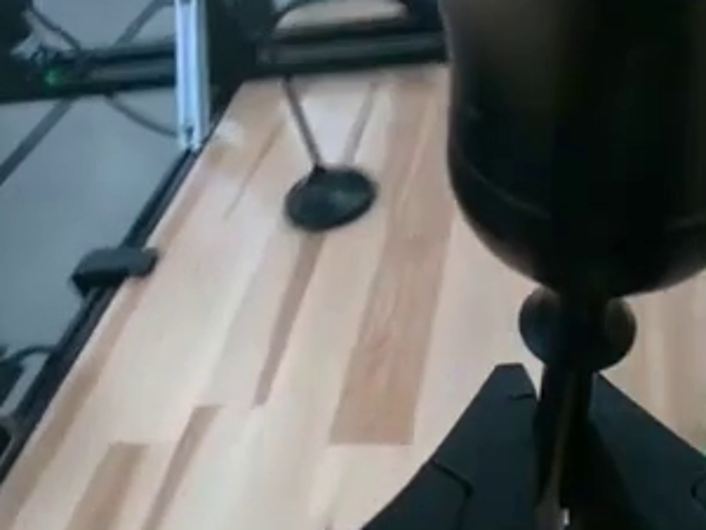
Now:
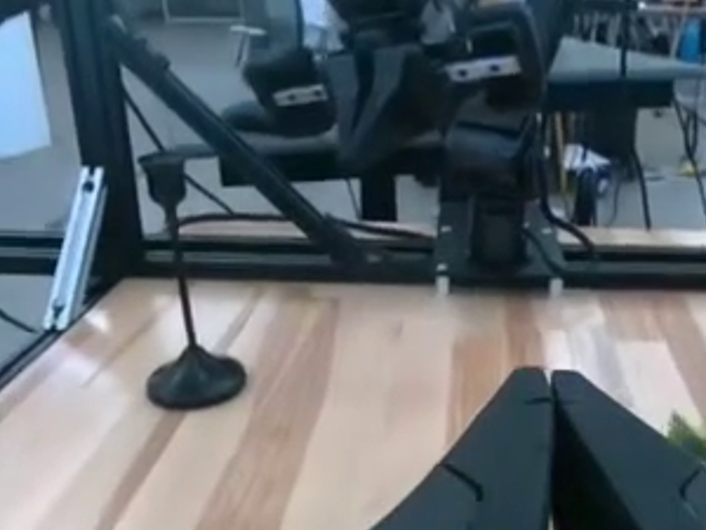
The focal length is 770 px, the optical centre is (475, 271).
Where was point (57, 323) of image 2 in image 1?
[192, 144]
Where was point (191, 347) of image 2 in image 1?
[316, 167]
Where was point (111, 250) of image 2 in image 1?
[224, 55]
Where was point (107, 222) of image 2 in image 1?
[212, 31]
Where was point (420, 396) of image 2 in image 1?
hidden
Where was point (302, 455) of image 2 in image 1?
[440, 271]
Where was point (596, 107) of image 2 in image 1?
out of view
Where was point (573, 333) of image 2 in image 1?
out of view
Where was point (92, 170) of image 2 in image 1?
out of view
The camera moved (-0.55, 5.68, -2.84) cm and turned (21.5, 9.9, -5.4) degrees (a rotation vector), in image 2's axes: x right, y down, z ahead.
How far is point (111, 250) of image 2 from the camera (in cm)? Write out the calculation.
Same point in image 1: (224, 55)
Lens distortion: small
Without the rotation = (224, 55) rotated by (-21.5, -9.9, 5.4) degrees = (88, 315)
Parallax in y = 315 − 250 = 65 px
Pixels from centre = 315 − 271 = 44 px
Depth = (focal length × move down − pixels from centre × move ahead) ÷ parallax = (770 × 5.68 − 44 × (-2.84)) ÷ 65 = (4373.6 − (-124.96)) ÷ 65 = 4498.56 ÷ 65 = 69.2 cm
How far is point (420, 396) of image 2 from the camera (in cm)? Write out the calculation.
Same point in image 1: hidden, so can't triangulate
Depth by eye ≈ 53.4 cm
